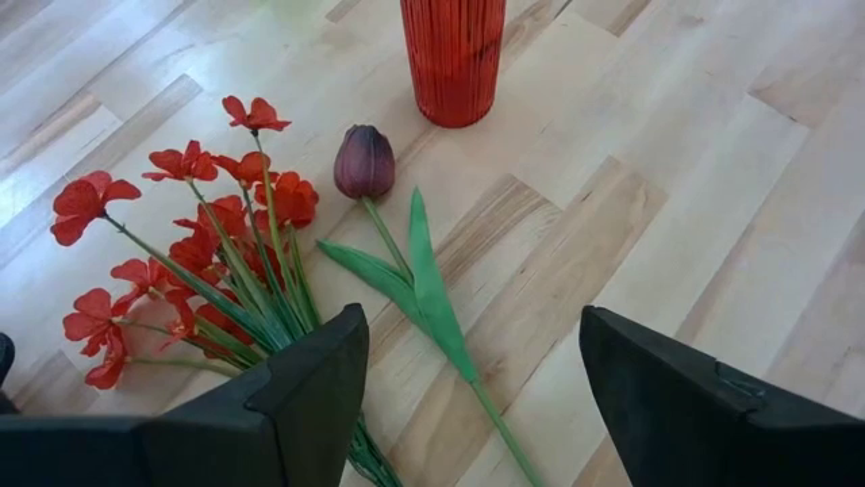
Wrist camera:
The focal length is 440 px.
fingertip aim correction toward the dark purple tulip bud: Left: 5 centimeters, then up: 1 centimeter
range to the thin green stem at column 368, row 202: 25 centimeters
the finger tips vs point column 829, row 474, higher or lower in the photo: Higher
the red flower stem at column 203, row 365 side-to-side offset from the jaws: Left: 14 centimeters
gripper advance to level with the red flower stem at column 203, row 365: 10 centimeters
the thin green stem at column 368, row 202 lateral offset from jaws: Left: 5 centimeters
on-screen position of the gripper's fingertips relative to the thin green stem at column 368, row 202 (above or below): Below
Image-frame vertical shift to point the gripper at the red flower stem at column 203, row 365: Down
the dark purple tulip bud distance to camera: 24 centimeters
